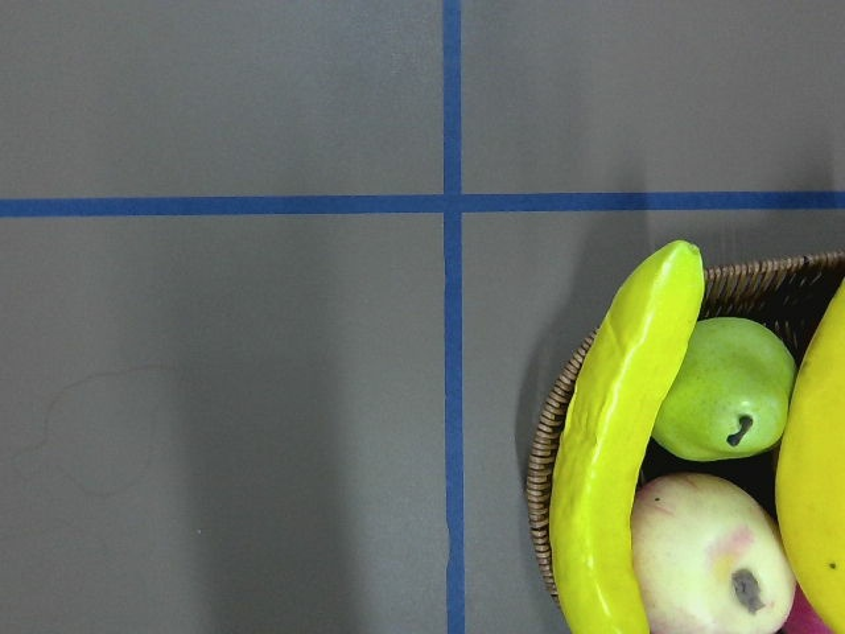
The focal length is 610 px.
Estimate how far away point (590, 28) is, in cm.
34.1
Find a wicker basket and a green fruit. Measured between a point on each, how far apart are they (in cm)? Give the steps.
Wicker basket: at (784, 293), depth ≈ 32.2 cm
Green fruit: at (726, 403), depth ≈ 26.4 cm
Gap in the image plane ≈ 7.8 cm
Depth gap = 32.2 - 26.4 = 5.8 cm
Distance = √(gap in the image plane² + depth gap²) = √(7.8² + 5.8²) = 9.7 cm
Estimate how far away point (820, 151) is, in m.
0.345
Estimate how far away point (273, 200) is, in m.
0.343
